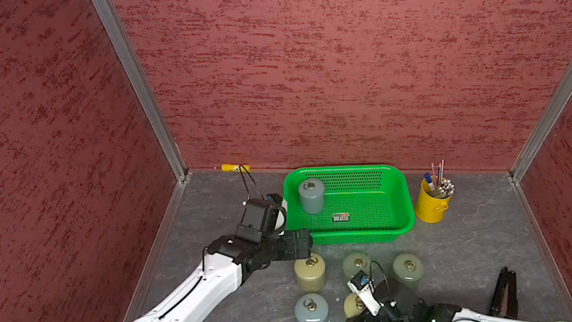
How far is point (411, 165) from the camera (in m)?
1.26
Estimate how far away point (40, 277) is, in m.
0.67
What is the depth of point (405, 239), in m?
1.06
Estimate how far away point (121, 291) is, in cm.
92.9
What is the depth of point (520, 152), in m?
1.21
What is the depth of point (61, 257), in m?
0.73
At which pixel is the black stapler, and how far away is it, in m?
(505, 304), 0.915 m
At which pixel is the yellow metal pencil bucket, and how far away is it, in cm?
(431, 208), 104.8 cm
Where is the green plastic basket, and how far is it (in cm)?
(364, 204), 114.4 cm
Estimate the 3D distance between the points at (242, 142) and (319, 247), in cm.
44.4
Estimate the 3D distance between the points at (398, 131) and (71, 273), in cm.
94.6
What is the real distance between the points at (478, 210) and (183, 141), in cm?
99.7
